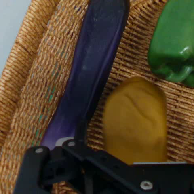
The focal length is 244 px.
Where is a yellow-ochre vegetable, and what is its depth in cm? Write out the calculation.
Location: (136, 121)
Opposite edges: (102, 121), (166, 119)
Span in pixels = √((166 - 102)² + (121 - 119)²) = 64 px
True span ≈ 4.7 cm
Distance = focal length × true span / span in pixels = 244 × 4.7 / 64 = 17.9 cm
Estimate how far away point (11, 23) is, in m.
0.298
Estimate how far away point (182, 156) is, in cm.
21.3
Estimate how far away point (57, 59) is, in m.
0.218
